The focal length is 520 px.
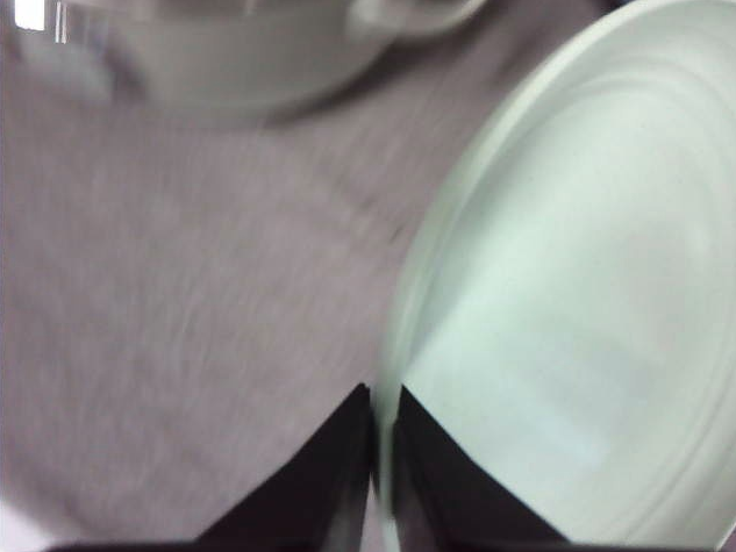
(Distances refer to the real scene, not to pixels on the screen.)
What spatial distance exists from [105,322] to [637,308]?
0.261m

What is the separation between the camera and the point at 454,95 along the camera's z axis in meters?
0.331

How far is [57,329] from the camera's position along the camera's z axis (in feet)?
0.942

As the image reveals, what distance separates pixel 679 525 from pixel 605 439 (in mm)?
46

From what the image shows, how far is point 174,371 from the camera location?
0.955 feet

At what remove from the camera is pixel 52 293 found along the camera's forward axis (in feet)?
0.943

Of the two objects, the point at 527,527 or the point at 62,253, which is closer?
the point at 527,527

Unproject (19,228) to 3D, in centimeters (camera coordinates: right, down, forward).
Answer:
(-18.7, -2.6, 28.7)

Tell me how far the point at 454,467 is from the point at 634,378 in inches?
4.02

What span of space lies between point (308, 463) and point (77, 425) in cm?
25.2

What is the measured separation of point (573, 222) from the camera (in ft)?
0.462

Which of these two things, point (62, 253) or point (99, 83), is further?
point (62, 253)

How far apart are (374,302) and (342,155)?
9.1 centimetres

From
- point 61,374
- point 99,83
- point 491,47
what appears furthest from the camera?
point 491,47

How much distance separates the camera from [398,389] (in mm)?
110

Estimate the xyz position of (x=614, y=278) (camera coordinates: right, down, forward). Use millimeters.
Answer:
(71, 1, 150)

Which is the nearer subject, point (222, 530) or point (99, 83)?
point (222, 530)

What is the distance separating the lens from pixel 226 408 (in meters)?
0.296

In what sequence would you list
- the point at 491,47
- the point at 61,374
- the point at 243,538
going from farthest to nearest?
the point at 491,47 → the point at 61,374 → the point at 243,538

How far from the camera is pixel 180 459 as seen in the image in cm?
29.2

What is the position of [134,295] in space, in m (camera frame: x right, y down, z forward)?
(-0.128, 0.011, 0.293)

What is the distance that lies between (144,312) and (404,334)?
226 millimetres

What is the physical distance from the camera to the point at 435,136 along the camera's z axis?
12.87 inches
